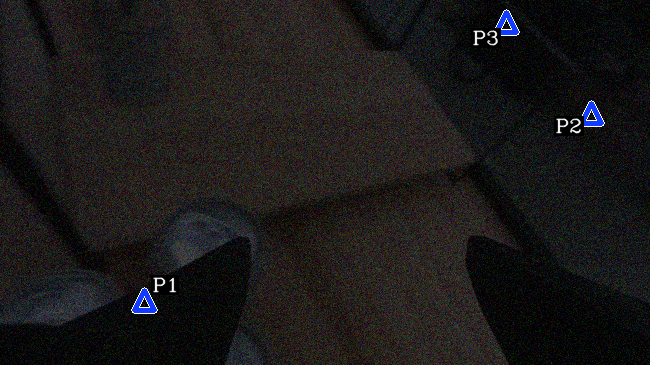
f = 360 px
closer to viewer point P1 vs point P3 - Point P1
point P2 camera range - 261.0 cm
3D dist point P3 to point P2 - 110.0 cm
